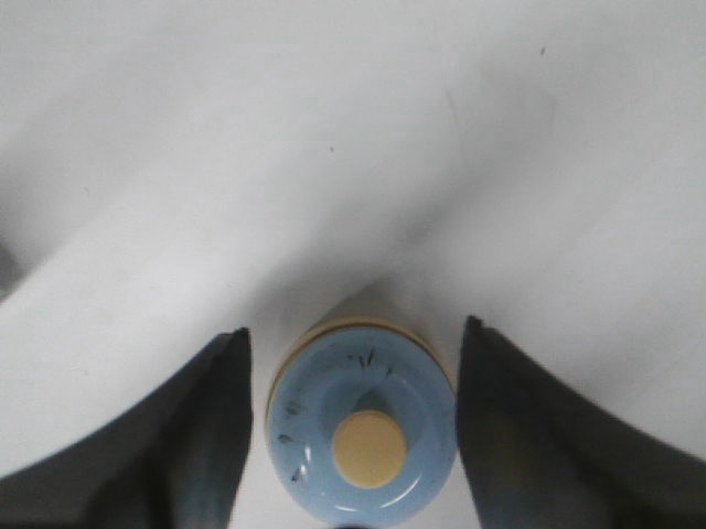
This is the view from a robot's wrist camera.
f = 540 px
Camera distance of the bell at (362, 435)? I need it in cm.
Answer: about 14.2 cm
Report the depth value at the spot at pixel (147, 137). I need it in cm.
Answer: about 18.6 cm
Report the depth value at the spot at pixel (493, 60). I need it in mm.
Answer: about 188 mm
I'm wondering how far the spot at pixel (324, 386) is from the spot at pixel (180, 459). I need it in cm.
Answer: about 7.3 cm
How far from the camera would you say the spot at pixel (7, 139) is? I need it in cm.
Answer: about 18.6 cm
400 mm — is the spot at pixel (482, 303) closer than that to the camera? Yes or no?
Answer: yes
